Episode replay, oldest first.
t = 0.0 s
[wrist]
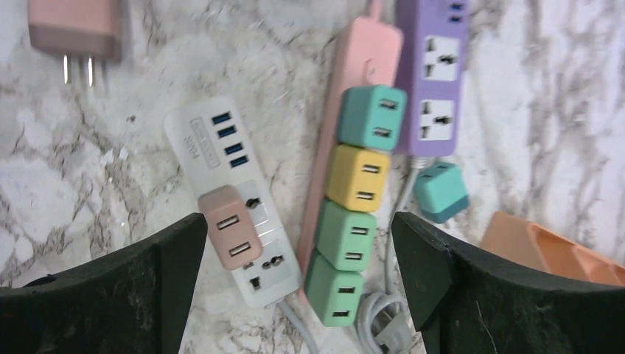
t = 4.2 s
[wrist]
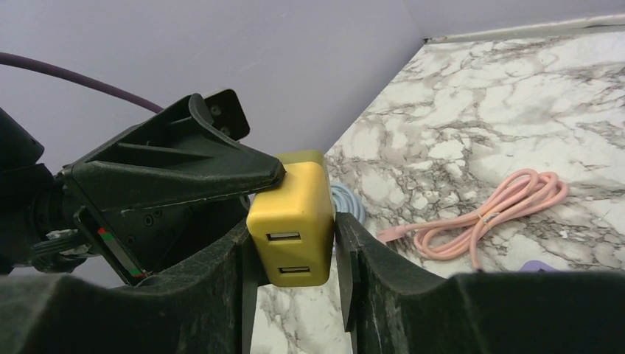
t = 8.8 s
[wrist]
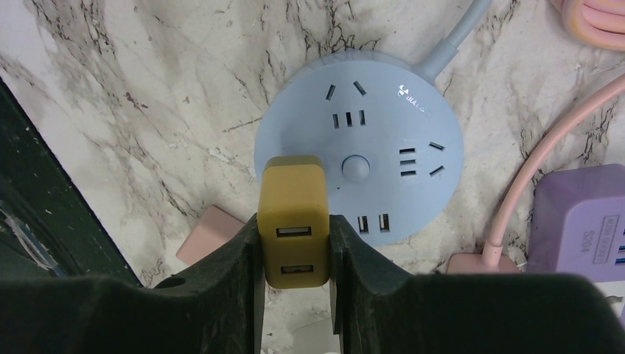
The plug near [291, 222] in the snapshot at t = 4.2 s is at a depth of 109 mm.
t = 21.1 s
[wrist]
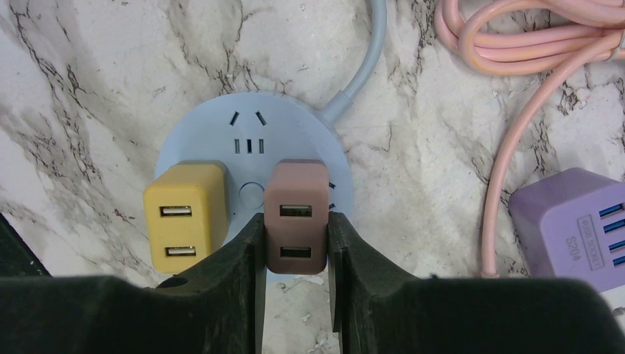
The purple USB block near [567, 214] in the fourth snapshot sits 167 mm from the camera.
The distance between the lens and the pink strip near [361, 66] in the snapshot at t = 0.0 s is 240 mm.
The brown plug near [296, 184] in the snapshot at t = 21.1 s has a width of 26 mm.
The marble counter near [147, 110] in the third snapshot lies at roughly 192 mm from the camera.
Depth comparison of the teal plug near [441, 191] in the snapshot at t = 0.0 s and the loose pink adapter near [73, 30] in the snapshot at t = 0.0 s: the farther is the teal plug.
